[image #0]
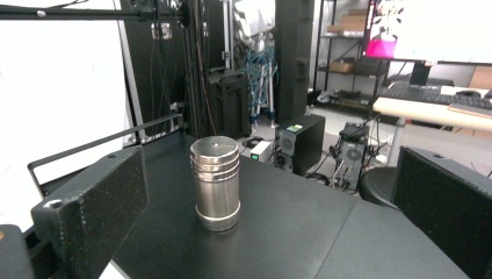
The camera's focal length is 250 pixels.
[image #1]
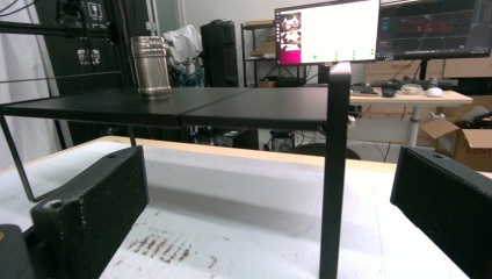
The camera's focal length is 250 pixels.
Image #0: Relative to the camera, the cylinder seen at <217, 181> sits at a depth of 0.21m.
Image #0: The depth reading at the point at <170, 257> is 0.21m.
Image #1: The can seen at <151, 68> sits 0.32m from the camera.
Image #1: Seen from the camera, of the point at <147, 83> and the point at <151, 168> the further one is the point at <151, 168>.
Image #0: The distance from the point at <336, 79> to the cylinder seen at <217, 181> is 3.30m.
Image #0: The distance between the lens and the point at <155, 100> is 1.97m.
